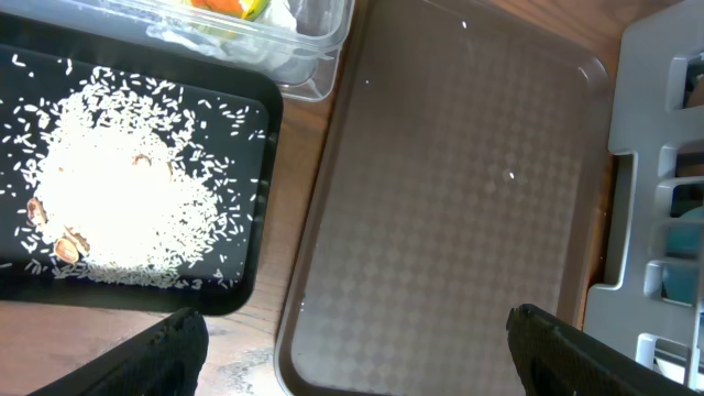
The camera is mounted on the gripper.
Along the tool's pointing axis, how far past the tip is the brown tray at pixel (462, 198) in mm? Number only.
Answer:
254
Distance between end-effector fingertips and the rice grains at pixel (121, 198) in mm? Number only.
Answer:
268
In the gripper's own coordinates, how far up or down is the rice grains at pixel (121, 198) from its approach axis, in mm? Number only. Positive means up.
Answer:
-53
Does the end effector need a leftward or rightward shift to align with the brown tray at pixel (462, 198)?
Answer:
right
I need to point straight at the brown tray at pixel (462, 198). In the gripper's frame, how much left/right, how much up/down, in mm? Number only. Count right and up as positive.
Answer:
(109, -87)
